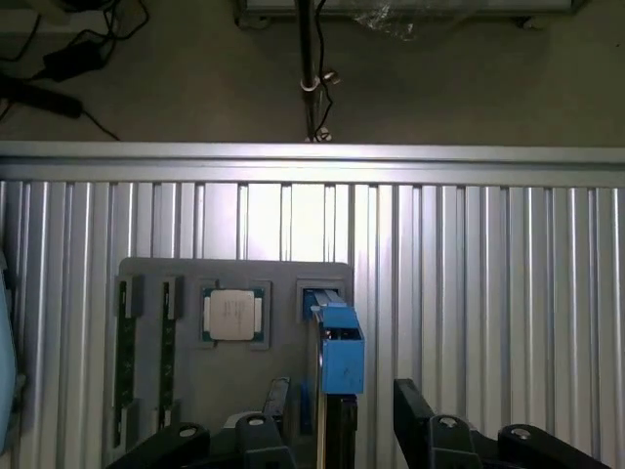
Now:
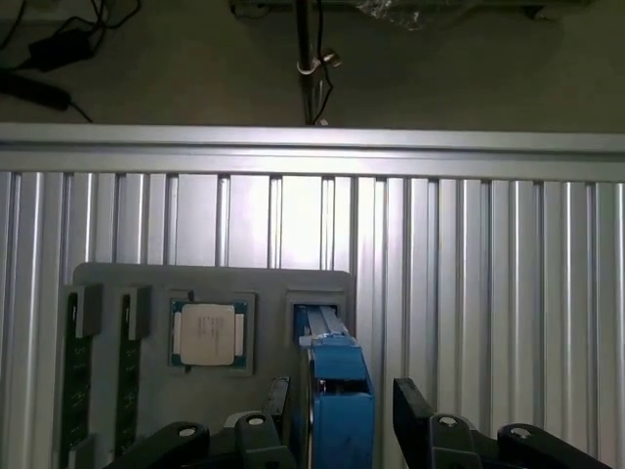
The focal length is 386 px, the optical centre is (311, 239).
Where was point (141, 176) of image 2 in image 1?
[173, 185]
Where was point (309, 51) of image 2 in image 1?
[311, 70]
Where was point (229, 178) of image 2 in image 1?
[246, 186]
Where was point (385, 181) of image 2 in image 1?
[377, 187]
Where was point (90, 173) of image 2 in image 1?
[131, 183]
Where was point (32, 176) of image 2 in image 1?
[83, 185]
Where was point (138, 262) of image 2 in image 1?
[172, 256]
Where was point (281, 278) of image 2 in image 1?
[292, 269]
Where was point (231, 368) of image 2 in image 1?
[252, 343]
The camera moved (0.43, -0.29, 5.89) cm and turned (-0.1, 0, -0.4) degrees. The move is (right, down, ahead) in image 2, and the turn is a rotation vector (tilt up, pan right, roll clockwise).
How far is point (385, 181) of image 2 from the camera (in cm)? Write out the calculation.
In image 1: (377, 187)
Lens distortion: small
Corrected for the turn = (377, 187) rotated by (0.1, 0, 0.4) degrees = (377, 187)
Shift in x = 377 - 385 = -8 px, too small to triangulate
Depth by eye ≈ 29.2 cm
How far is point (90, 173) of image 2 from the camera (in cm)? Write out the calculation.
In image 1: (131, 183)
Lens distortion: small
Corrected for the turn = (131, 183) rotated by (0.1, 0, 0.4) degrees = (131, 181)
Shift in x = 131 - 90 = 41 px
Pixels from centre = 131 - 311 = -180 px
Depth = (focal length × move right - pixels from centre × move ahead) / shift = (386 × 0.43 - (-180) × 5.89) / 41 = (165.98 - (-1060.2)) / 41 = 1226.18 / 41 = 29.9 cm
